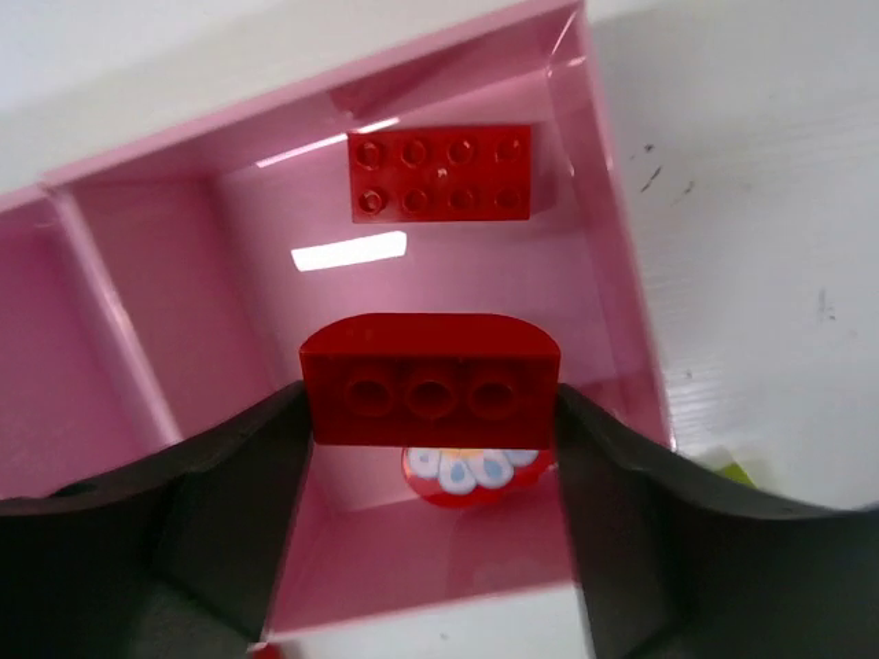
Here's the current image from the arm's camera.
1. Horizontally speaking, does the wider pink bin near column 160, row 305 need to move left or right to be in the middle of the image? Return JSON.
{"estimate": "right"}
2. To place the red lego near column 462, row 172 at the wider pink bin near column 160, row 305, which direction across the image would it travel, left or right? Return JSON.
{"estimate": "left"}
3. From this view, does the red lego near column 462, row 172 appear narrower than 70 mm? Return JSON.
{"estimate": true}
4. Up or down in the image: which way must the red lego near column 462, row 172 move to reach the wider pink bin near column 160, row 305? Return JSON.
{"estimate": "down"}
